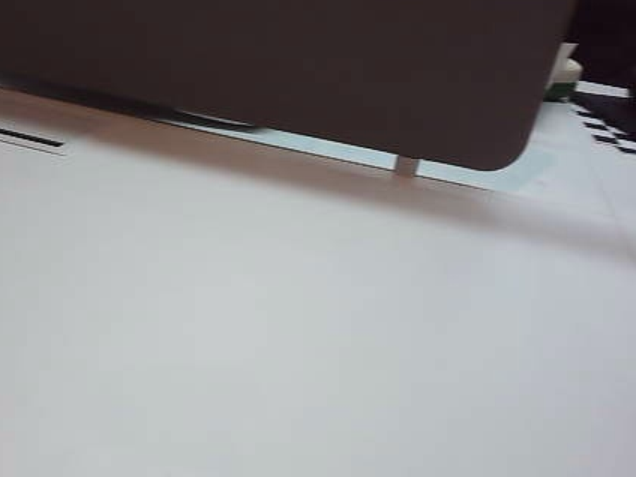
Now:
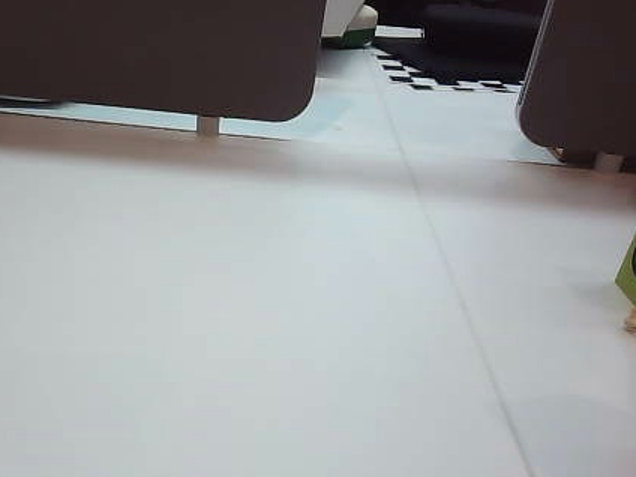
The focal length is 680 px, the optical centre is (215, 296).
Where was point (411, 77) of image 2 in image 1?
[616, 138]
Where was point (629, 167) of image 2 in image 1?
out of view
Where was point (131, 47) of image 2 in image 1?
[345, 82]
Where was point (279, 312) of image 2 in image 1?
[494, 370]
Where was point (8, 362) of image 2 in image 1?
[230, 375]
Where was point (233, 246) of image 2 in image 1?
[439, 293]
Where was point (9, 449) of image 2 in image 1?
[238, 461]
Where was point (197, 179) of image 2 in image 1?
[397, 219]
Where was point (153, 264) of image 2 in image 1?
[360, 300]
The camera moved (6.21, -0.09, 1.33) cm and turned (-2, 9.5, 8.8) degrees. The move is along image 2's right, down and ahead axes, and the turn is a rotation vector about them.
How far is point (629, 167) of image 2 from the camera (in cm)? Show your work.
Same point in image 1: out of view, so can't triangulate
Depth ≈ 70.5 cm
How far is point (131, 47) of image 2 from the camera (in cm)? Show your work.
Same point in image 1: (345, 82)
Lens distortion: small
Without the rotation = (345, 82) rotated by (2, -9.5, -8.8) degrees = (196, 50)
Disparity in x = 196 − 131 = 65 px
Pixels from centre = 196 − 215 = -19 px
Depth = (focal length × move right − pixels from centre × move ahead) / disparity = (680 × 6.21 − (-19) × 1.33) / 65 = (4222.8 − (-25.27)) / 65 = 4248.07 / 65 = 65.4 cm
